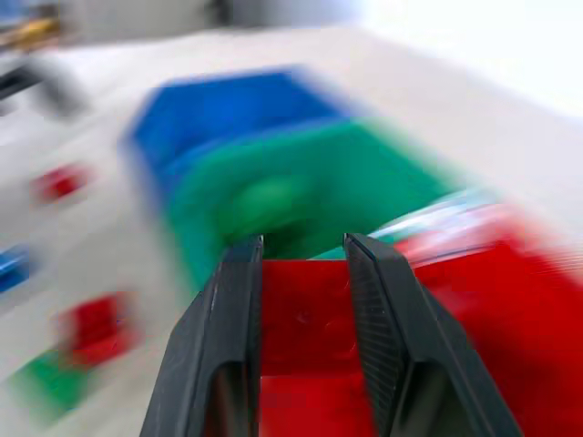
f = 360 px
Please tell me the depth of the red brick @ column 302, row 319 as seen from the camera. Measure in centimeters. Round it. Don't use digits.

Nine centimetres

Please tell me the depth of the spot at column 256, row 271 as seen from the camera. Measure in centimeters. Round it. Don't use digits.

Seven centimetres

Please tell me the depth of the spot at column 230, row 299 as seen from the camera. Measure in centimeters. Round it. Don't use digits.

Seven centimetres

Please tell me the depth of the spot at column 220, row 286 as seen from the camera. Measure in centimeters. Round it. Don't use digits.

Seven centimetres

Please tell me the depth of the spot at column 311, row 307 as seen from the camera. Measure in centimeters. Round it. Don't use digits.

Nine centimetres

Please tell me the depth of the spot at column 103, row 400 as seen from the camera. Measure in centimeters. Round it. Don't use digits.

Twenty centimetres

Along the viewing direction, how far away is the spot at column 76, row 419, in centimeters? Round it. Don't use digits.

Nineteen centimetres

